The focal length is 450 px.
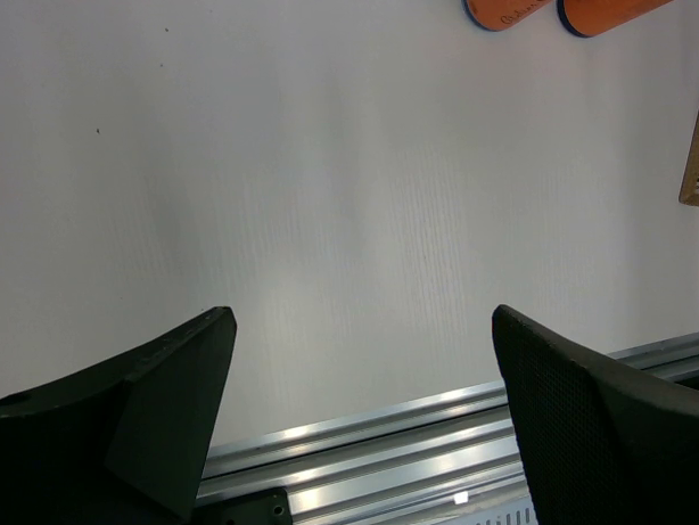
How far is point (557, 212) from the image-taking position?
407 mm

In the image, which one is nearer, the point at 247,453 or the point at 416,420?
the point at 247,453

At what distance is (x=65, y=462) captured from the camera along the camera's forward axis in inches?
2.74

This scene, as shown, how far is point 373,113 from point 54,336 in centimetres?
30.0

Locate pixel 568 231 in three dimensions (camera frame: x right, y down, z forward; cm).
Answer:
(20.6, -2.9, 41.3)

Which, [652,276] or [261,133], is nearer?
[261,133]

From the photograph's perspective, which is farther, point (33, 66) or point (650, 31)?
point (650, 31)

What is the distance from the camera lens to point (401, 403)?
0.403 m

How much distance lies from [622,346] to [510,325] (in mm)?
396

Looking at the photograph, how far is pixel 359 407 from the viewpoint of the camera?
0.394 meters

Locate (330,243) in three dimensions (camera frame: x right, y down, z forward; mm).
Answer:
(-15, -16, 367)

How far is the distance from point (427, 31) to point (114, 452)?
371mm

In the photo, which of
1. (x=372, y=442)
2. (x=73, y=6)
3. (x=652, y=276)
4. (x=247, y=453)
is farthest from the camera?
(x=652, y=276)

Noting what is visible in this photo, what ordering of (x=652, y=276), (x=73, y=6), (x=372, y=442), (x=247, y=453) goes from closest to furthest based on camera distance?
1. (x=73, y=6)
2. (x=247, y=453)
3. (x=372, y=442)
4. (x=652, y=276)

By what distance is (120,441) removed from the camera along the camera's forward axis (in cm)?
8.4

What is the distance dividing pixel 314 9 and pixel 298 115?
0.264 ft

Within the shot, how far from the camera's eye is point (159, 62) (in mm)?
322

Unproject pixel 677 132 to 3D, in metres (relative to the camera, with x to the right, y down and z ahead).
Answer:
(0.320, -0.127, 0.423)

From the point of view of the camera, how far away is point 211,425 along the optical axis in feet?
0.428

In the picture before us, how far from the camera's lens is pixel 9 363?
0.330 metres

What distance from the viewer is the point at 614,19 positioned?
0.337 m

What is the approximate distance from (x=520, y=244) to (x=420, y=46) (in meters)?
0.193

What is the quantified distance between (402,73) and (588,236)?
0.233 metres
